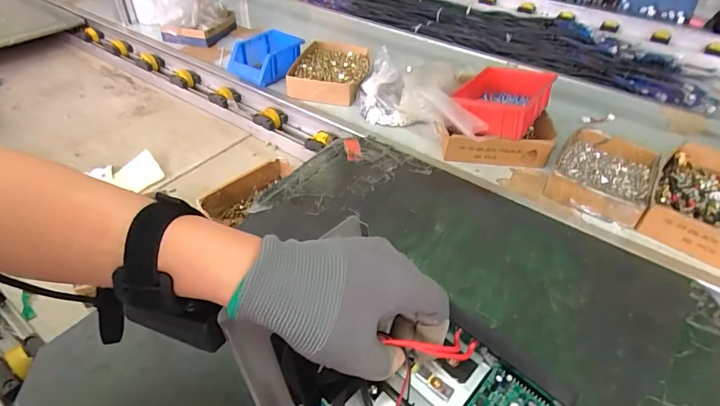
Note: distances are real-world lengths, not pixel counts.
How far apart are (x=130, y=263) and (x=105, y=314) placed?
0.103 metres

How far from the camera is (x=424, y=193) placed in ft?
2.146

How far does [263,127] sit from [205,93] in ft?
0.692

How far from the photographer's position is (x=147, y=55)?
1.040 meters

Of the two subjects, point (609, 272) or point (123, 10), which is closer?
point (609, 272)

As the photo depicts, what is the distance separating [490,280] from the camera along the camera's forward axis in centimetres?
54.1

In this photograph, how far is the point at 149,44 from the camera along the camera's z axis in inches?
41.74

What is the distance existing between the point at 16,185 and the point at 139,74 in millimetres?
957

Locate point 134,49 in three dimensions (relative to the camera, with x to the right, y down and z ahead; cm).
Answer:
(-61.2, -41.8, 108.2)

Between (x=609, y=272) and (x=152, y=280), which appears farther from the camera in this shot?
(x=609, y=272)

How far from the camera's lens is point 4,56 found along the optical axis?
1.056 m

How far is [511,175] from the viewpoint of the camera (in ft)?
2.354

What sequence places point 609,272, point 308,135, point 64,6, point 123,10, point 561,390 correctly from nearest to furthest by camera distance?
point 561,390, point 609,272, point 308,135, point 123,10, point 64,6

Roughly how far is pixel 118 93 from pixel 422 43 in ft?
2.681

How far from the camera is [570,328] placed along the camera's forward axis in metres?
0.493

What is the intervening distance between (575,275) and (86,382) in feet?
1.888

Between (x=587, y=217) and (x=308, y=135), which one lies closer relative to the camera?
(x=587, y=217)

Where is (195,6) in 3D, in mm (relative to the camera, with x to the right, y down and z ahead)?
(-421, -504, 1024)

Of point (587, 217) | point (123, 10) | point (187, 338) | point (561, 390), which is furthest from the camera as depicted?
point (123, 10)

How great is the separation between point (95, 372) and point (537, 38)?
1.465 metres

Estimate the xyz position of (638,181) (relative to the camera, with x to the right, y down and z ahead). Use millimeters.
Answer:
(456, -36, 685)

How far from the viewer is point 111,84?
1.043 m

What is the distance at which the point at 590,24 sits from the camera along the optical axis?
4.773 ft
